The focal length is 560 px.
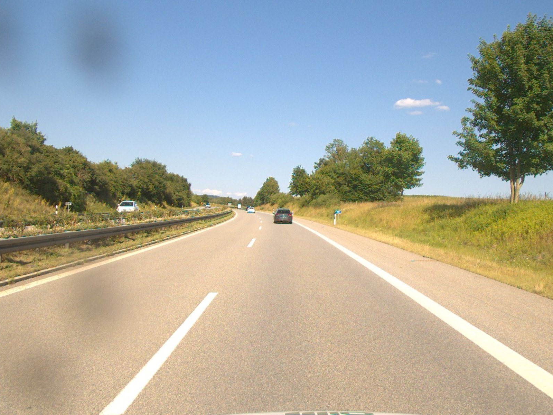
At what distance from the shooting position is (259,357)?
588 centimetres

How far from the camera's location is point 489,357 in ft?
19.3

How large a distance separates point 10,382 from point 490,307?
6.86 m

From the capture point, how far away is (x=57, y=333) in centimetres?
694

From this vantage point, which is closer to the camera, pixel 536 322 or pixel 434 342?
pixel 434 342

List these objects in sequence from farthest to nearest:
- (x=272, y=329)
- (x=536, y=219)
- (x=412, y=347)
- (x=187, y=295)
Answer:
1. (x=536, y=219)
2. (x=187, y=295)
3. (x=272, y=329)
4. (x=412, y=347)

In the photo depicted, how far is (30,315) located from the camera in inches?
323

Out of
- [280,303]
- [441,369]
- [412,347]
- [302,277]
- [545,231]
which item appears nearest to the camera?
[441,369]

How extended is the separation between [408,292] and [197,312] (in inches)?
165

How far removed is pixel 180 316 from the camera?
8.15m

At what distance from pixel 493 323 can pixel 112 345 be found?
4935 millimetres

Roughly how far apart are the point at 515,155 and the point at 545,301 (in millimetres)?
22809

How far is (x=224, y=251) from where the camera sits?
2021 centimetres

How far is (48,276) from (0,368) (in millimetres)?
7834

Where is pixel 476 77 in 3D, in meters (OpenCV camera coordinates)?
(12.19, -7.55, 33.48)

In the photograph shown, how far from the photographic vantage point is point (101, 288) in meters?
11.0

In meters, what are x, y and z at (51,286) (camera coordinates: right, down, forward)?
(-4.48, 1.50, 11.31)

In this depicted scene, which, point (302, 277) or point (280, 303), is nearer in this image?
point (280, 303)

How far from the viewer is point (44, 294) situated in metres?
10.2

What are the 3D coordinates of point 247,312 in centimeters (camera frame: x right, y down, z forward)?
(-43, 150, 841)

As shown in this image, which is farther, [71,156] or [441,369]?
[71,156]

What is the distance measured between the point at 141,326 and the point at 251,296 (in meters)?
2.86

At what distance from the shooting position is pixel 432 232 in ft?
106
